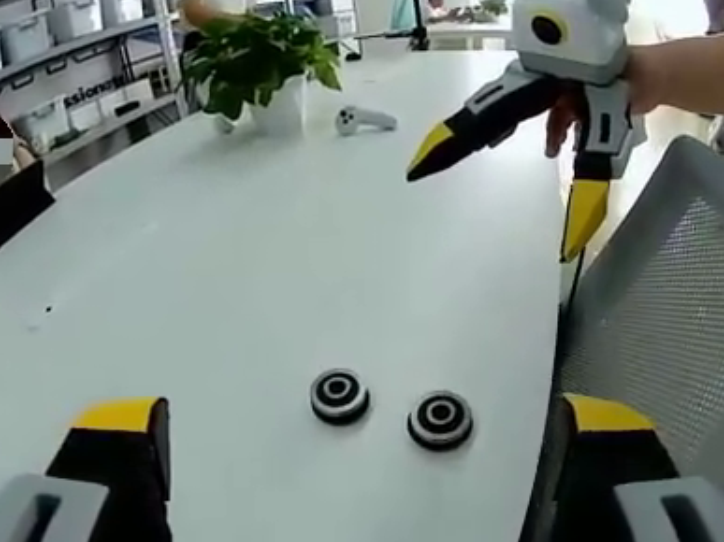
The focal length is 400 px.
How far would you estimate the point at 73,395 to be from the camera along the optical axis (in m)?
0.315

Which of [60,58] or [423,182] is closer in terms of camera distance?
[423,182]

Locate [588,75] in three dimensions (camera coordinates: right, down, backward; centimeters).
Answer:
(15.0, -12.5, -20.6)

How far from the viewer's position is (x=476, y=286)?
1.240ft

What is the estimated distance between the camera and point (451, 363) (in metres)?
0.311

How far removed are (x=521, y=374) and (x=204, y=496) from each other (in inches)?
10.08

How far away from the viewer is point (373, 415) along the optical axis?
283 mm

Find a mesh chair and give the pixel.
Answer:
(721,331)

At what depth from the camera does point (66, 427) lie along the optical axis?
28.3 cm

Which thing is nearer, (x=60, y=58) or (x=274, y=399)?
(x=274, y=399)

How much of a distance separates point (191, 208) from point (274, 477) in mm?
496

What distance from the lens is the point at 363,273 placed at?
1.382 ft

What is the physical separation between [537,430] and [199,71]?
86.3 centimetres

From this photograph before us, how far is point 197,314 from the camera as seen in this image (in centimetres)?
40.0

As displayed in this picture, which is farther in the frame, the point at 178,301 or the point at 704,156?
the point at 178,301

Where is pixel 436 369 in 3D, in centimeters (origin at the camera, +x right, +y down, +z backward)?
(5.9, 8.0, -30.9)

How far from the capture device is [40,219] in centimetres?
72.5

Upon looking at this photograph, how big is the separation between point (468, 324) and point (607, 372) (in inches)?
5.13
